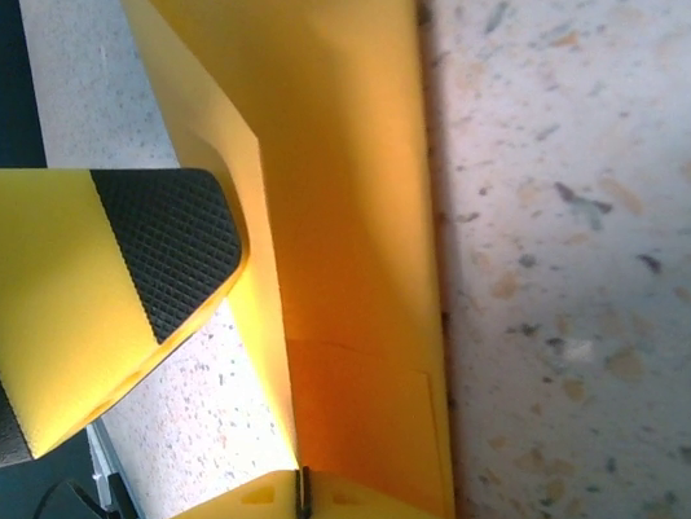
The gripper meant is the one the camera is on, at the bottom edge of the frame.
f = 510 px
1. In this wrist-cam shot, is the black-and-yellow block at column 42, row 286 right of the fingers?
a) No b) Yes
a
2. How much does the wrist need to advance for the fingertips to be even with the black-and-yellow block at column 42, row 286, in inches?
0.3 inches.
3. which way in the cam pic up or down so the jaws face the black-and-yellow block at column 42, row 286
a) up b) down
a
